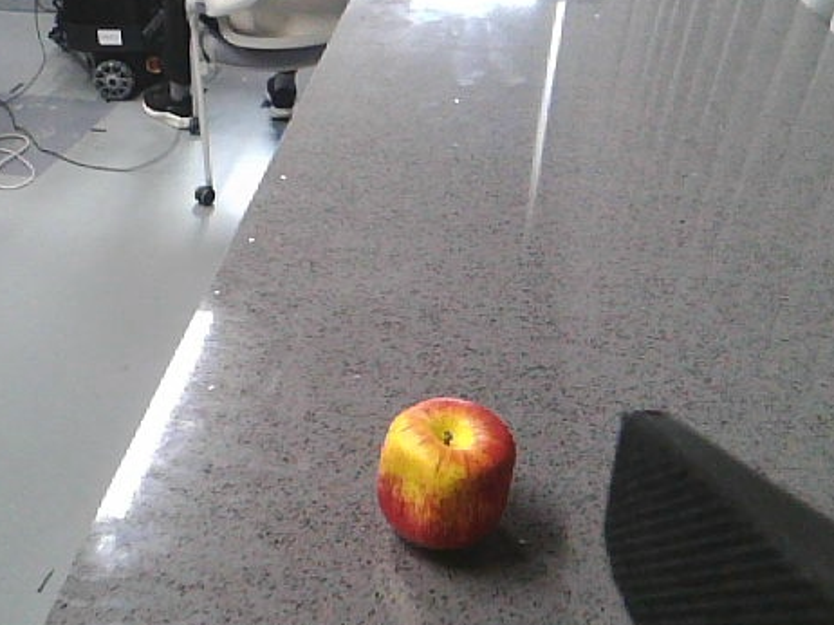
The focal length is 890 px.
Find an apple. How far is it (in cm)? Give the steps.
Pixel: (448, 448)
Opposite edges: (431, 548), (458, 399)
Size in pixels = sqrt((458 - 431)**2 + (548 - 399)**2) = 151 px
Real size ~ 7.7 cm
Depth = focal length * real size / size in pixels = 890 * 7.7 / 151 = 45.4 cm
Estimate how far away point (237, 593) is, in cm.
45.3
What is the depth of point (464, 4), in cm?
134.4
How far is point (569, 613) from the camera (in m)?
0.440
